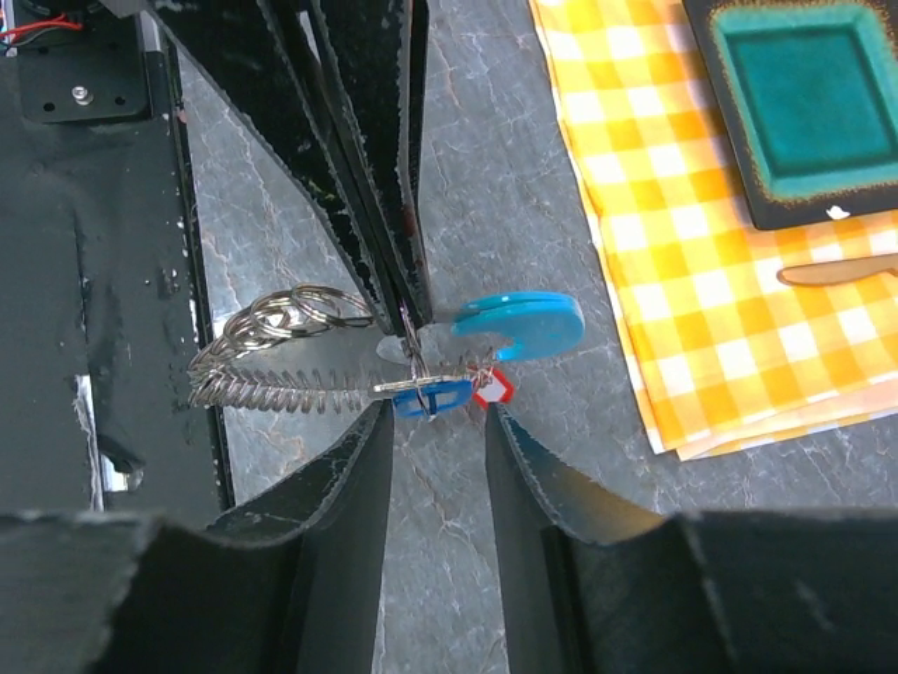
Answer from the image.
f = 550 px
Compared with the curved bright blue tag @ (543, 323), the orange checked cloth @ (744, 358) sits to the right in the photo.
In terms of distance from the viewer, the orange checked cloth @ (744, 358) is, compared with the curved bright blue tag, farther.
